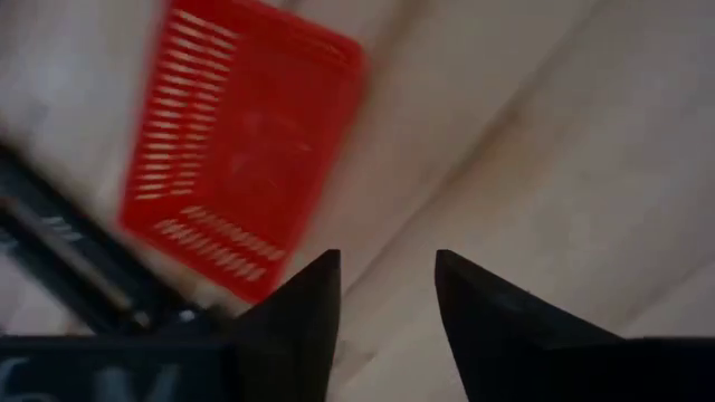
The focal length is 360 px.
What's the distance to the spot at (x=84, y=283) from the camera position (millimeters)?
315

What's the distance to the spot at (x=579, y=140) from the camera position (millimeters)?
202

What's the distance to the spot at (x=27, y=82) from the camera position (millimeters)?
289

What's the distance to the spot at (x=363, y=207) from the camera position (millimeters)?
242

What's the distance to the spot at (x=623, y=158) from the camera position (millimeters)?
199

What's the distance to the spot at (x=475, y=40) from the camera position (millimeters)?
204

